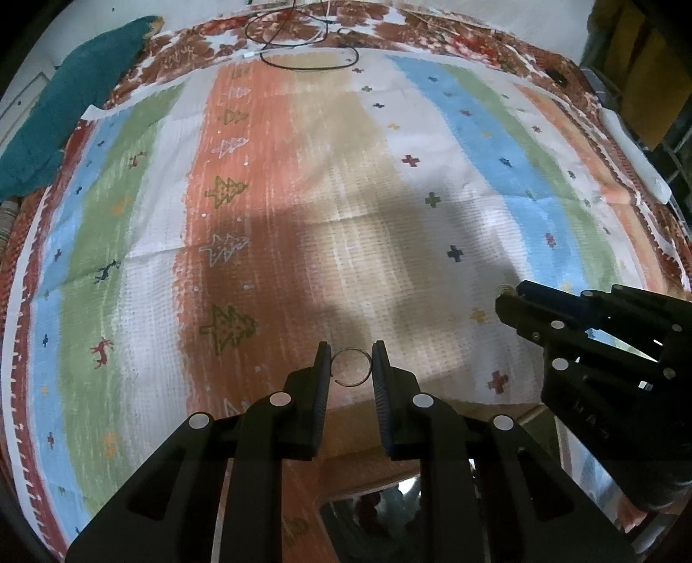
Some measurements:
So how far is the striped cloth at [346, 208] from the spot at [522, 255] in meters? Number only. 0.177
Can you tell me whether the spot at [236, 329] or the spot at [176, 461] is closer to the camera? spot at [176, 461]
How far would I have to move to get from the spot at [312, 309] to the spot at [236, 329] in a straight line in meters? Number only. 0.057
